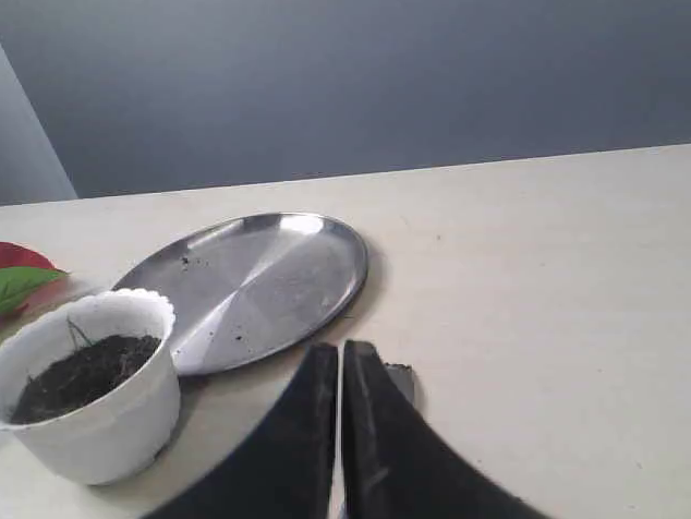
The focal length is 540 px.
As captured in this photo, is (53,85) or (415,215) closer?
(415,215)

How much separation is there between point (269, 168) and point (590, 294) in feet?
2.439

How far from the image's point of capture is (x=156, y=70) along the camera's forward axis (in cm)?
97.8

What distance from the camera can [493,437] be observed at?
0.328m

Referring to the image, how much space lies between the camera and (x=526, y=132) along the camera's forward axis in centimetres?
89.1

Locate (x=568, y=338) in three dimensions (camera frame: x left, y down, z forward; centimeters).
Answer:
(-15.6, 5.5, 38.3)

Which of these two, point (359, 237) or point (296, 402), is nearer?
point (296, 402)

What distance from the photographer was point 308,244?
22.10 inches

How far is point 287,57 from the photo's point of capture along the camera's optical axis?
91.0 centimetres

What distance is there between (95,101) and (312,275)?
0.776m

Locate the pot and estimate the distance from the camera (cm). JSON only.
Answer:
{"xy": [106, 435], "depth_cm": 32.3}

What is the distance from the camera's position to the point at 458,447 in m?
0.328

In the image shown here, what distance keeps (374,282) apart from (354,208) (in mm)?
157

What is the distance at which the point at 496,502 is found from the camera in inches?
2.54

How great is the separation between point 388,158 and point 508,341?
63.5 centimetres

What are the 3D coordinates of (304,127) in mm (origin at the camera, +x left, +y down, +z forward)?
(75, -244, 978)

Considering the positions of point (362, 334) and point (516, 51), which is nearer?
point (362, 334)

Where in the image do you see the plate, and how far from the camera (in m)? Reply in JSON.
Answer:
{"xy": [258, 281], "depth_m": 0.522}

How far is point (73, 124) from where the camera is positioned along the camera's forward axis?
3.573 feet
